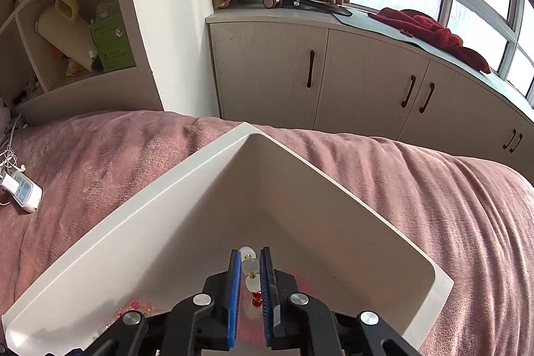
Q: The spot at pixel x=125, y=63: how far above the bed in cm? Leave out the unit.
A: 7.5
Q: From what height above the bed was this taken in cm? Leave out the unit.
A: 19.2
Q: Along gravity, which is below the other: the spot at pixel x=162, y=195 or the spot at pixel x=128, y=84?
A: spot at pixel x=128, y=84
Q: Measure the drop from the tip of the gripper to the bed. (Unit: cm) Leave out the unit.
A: 6.5
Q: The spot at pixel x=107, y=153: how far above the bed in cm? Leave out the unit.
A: 0.0
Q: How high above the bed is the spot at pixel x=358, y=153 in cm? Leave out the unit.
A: 0.0
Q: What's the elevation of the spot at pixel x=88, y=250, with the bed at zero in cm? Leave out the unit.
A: 8.1
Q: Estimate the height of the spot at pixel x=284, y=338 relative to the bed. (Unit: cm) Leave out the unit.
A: 11.2
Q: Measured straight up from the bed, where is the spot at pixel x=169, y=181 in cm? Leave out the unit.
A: 8.3
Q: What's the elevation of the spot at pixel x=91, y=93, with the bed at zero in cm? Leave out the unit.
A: 2.7
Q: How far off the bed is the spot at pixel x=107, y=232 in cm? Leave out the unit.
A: 8.2
